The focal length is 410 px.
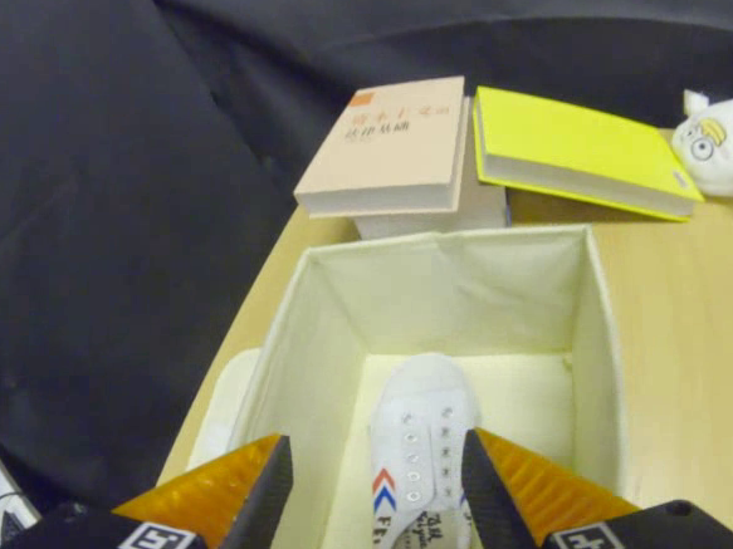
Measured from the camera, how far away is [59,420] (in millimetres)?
544

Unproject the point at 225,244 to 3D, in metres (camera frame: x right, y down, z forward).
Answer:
(-0.298, -0.073, 0.820)

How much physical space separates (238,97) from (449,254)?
0.710 metres

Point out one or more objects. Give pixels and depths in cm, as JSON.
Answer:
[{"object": "box lid", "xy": [225, 403], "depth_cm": 39.4}, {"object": "yellow book", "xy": [573, 150], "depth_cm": 36.1}, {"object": "beige book", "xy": [389, 146], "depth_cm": 40.8}, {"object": "cream fabric storage box", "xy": [333, 315], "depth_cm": 29.9}]

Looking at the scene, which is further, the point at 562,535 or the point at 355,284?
the point at 355,284

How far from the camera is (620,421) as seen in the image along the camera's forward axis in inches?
5.23

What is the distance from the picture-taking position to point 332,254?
26.9 cm

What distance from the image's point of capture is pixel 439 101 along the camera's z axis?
45.2 cm

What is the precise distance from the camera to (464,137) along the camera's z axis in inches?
15.66

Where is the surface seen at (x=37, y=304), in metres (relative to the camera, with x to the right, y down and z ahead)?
(-0.567, 0.059, 0.518)

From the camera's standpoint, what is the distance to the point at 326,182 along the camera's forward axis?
395 mm

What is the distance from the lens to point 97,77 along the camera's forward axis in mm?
521

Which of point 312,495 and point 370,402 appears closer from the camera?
point 312,495

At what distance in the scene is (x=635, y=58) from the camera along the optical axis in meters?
0.450

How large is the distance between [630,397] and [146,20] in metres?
1.002

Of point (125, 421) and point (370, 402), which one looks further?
point (125, 421)

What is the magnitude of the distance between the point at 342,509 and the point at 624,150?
0.504 m

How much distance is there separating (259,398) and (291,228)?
404mm
